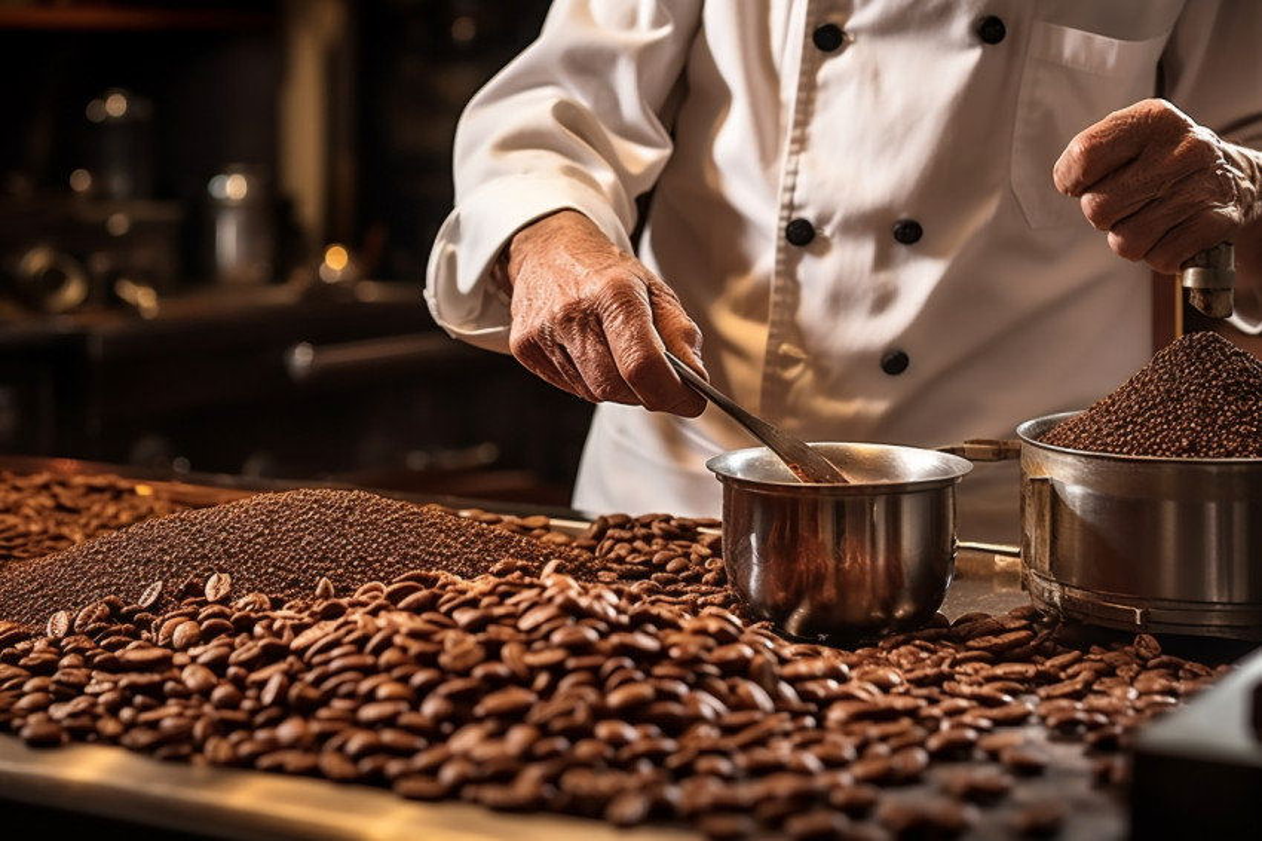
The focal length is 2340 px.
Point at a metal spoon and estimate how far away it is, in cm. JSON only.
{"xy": [766, 431], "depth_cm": 114.3}
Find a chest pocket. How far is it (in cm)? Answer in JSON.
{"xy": [1071, 106], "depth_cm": 137.1}
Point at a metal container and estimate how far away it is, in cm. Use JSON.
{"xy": [842, 538], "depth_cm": 107.8}
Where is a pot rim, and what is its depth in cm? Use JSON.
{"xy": [863, 450], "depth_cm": 118.4}
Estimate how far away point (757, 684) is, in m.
0.999
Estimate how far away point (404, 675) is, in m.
0.991
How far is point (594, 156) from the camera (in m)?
1.414
